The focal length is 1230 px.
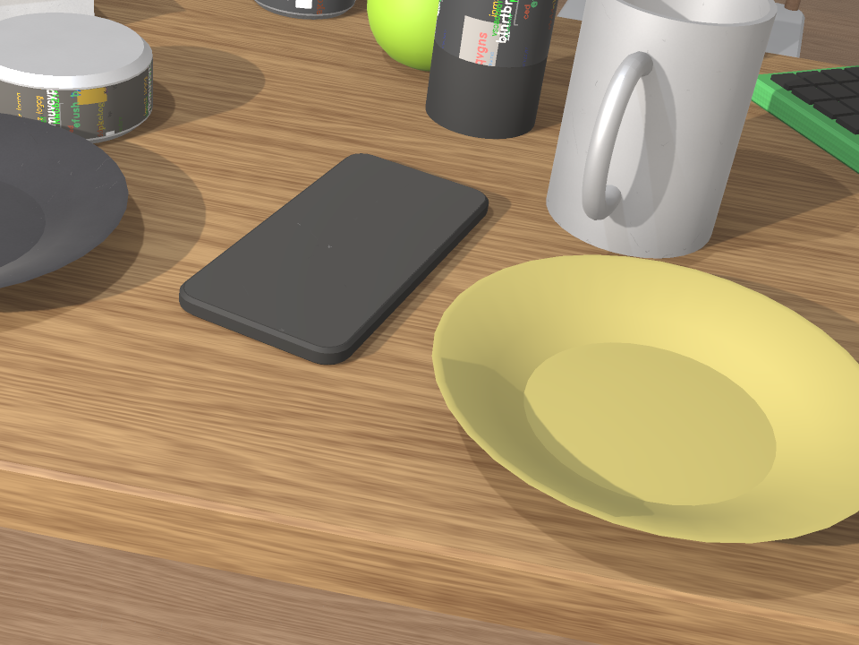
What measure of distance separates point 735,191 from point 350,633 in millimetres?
1093

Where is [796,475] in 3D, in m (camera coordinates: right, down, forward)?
(0.128, 0.053, 0.428)

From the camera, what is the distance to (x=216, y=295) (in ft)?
1.558

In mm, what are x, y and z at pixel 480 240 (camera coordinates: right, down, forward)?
(23, -37, 551)

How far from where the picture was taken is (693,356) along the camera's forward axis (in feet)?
1.600

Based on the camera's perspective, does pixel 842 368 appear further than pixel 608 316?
No

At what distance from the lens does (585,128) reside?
0.540m

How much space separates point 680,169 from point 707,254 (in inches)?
2.07

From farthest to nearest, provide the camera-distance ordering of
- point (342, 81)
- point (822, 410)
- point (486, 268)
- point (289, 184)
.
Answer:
point (342, 81) > point (289, 184) > point (486, 268) > point (822, 410)

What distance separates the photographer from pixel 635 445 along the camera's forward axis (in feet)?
1.435

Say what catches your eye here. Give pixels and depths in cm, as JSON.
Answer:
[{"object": "can", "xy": [75, 73], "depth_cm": 56.0}, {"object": "plate", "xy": [655, 397], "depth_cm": 46.3}]

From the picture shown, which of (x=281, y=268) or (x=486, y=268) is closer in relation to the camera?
(x=281, y=268)

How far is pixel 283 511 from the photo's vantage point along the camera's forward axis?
1.291 ft

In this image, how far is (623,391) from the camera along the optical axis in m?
0.463

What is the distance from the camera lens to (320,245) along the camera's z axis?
514 mm

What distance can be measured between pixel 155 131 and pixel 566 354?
24.7 cm

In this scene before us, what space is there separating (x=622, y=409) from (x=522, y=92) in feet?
0.762

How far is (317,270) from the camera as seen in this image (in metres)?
0.498
